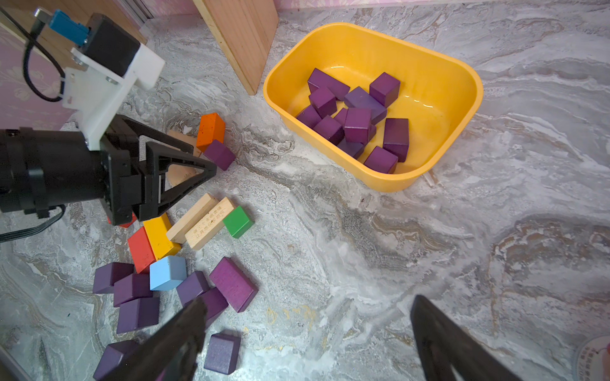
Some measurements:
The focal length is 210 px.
<question>Picture-wise, does getting the yellow-orange storage bin near (439, 99) to the purple cube near (111, 273) require moving it down or up?
A) up
B) down</question>
<answer>B</answer>
<question>On the screen, to get to the yellow-orange storage bin near (439, 99), which vertical direction does the purple brick near (238, 289) need to take?
A) down
B) up</question>
<answer>B</answer>
<question>The purple brick near (238, 289) is where the yellow-orange storage bin near (439, 99) has to end up. Which way does it move, left or right?
A) left
B) right</question>
<answer>A</answer>
<question>Compared to the yellow-orange storage bin near (439, 99), is the purple cube near (111, 273) more to the left or to the right in this photo?
A) left
B) right</question>
<answer>A</answer>
